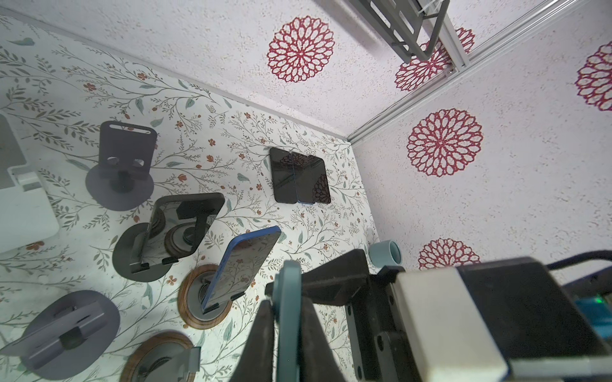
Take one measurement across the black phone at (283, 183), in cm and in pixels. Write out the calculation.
Physical size: about 14.3 cm
Endpoints: (279, 149), (286, 203)
Size in pixels = sqrt((286 - 279)^2 + (203 - 149)^2) = 54 px
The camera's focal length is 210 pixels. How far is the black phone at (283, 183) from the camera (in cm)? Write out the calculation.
Depth = focal length * physical size / size in pixels = 210 * 14.3 / 54 = 55.6 cm
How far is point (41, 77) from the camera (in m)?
0.320
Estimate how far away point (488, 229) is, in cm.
60.9
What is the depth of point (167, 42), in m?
0.444
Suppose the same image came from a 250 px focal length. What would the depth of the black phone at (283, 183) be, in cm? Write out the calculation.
Depth = focal length * physical size / size in pixels = 250 * 14.3 / 54 = 66.2 cm
